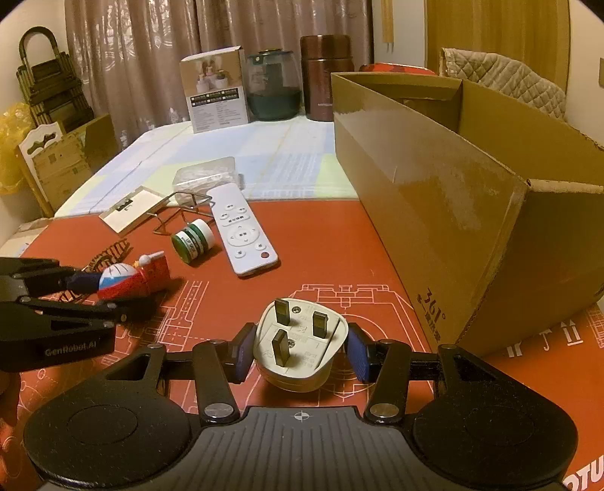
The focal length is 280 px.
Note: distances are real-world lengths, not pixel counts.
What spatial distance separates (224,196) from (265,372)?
0.235 meters

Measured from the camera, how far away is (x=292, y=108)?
1.865ft

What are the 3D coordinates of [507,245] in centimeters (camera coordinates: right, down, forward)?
(7.7, -0.6, 8.5)

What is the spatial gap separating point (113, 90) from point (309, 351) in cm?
198.3

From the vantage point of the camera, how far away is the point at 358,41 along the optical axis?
3.574 feet

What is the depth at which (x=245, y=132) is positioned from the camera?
1.735 ft

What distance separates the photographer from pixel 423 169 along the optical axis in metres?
0.139

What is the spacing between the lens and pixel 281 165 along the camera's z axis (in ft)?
1.283

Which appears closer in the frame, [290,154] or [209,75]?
[290,154]

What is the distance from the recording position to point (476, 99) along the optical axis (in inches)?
11.80

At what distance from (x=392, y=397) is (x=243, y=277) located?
0.189 m

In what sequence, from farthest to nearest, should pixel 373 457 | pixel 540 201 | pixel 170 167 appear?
pixel 170 167
pixel 540 201
pixel 373 457

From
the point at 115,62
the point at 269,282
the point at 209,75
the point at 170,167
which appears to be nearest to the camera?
the point at 269,282

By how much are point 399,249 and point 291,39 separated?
142.8 centimetres

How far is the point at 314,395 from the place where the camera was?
6.14 inches

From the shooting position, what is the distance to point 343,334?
131 mm

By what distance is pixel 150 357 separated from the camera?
0.076 metres

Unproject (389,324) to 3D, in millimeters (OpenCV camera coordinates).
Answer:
(62, 44, 189)

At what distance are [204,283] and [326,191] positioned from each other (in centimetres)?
17.8

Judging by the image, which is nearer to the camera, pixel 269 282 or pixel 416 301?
pixel 416 301

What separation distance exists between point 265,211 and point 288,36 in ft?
4.344

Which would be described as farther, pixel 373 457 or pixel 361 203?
pixel 361 203

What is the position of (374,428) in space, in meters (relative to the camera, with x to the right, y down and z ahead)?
(0.016, 0.036, 0.052)
